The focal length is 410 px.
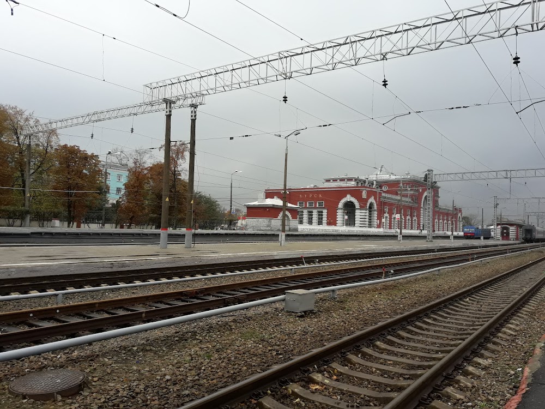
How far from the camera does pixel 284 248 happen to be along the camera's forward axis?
88.7ft

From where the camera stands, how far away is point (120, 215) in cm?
4688

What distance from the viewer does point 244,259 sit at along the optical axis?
19.9m

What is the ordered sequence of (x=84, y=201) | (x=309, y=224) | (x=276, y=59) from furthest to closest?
(x=309, y=224), (x=84, y=201), (x=276, y=59)

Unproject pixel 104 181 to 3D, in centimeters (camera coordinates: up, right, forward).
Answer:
(266, -1923, 4738)

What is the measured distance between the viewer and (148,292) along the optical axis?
1105cm

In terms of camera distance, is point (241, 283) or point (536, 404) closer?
point (536, 404)

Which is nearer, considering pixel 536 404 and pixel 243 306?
pixel 536 404

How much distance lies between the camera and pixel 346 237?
52.2m

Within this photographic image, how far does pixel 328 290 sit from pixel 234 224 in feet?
211

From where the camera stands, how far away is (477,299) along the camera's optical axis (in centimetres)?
1181

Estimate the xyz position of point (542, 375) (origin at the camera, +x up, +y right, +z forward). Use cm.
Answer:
(-223, 351, 538)

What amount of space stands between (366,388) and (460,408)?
101 cm

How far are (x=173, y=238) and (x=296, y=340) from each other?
1137 inches

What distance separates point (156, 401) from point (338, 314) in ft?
17.2

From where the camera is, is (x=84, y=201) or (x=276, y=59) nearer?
(x=276, y=59)

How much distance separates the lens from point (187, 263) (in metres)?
17.3

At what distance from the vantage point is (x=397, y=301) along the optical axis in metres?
10.9

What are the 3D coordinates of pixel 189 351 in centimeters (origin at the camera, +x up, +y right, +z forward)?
(-217, -123, 609)

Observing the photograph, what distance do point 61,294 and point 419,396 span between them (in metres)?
7.23

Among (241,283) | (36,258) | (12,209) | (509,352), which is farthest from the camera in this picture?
(12,209)

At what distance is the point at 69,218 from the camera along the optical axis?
132 feet

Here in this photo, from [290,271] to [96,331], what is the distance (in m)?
10.3
